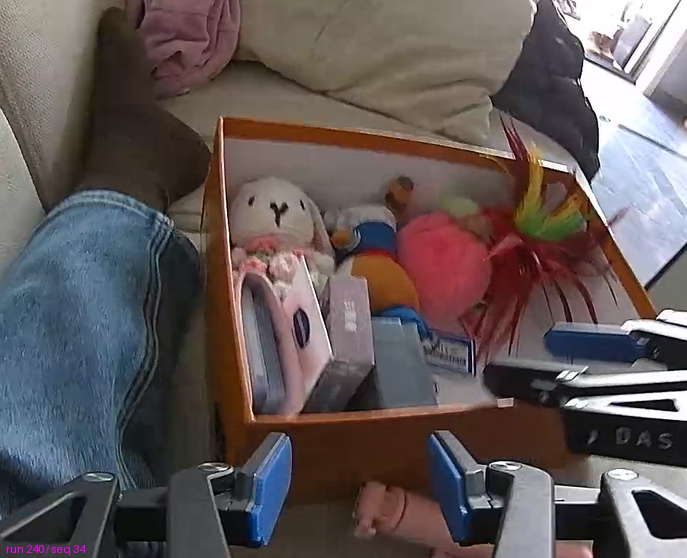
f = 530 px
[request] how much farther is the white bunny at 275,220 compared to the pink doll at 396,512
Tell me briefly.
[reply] Just about 8.8 cm.
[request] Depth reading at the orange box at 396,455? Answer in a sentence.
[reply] The camera is 26.1 cm from the orange box at 396,455.
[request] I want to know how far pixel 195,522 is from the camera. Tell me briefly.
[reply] About 7.9 cm.
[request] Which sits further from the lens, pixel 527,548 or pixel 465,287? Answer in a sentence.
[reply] Pixel 465,287 is the more distant one.
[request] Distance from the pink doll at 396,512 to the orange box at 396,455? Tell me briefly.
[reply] About 4.2 cm apart.
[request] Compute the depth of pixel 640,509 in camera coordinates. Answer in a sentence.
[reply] The depth is 7.9 cm.
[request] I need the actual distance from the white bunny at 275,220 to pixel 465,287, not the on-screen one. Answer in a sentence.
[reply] They're about 14.4 cm apart.
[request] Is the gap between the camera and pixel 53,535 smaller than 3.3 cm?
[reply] no
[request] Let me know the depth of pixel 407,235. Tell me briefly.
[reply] Close to 39.8 cm.
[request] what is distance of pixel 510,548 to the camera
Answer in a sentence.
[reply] Pixel 510,548 sits about 6.9 cm away.
